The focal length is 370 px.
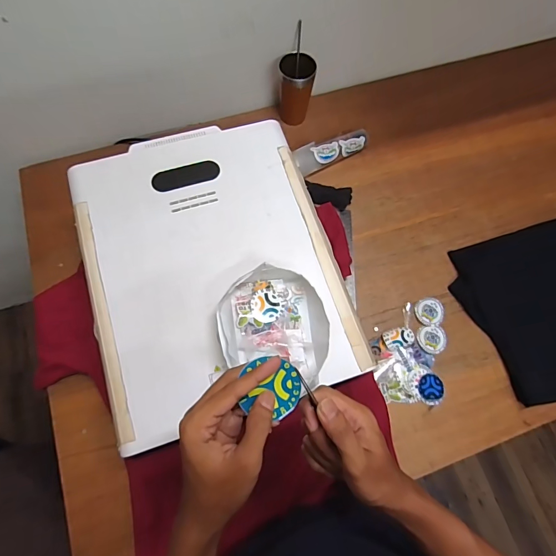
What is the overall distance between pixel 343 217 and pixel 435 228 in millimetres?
215

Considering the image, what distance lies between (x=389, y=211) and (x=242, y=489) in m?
0.719

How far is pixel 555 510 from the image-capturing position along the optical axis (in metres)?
1.395

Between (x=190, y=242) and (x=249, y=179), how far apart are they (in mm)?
158

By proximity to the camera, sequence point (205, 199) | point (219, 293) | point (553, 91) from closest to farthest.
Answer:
1. point (219, 293)
2. point (205, 199)
3. point (553, 91)

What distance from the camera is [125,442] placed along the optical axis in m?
0.531

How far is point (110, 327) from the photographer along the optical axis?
22.97 inches

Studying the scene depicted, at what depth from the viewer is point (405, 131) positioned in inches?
38.50

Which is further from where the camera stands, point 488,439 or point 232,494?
point 488,439

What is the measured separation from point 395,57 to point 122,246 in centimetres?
92.1

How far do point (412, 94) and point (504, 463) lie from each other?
136.9 centimetres

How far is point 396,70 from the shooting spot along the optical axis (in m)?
1.061

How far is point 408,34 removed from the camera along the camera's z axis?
1.017m

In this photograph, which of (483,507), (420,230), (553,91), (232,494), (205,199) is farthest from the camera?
(483,507)

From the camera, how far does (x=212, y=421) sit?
311mm

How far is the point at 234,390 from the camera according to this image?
1.031 feet

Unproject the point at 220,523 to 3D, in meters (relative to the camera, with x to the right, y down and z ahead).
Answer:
(-0.047, 0.200, 0.302)

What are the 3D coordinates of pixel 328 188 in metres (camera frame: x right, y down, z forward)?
(0.114, -0.204, 0.845)

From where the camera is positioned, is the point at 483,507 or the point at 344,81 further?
the point at 483,507

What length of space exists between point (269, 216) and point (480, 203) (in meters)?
0.544

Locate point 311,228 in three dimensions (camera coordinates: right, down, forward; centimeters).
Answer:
(5.9, -8.7, 65.5)

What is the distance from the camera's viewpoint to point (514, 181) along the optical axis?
0.909 metres

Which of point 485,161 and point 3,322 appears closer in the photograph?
point 485,161
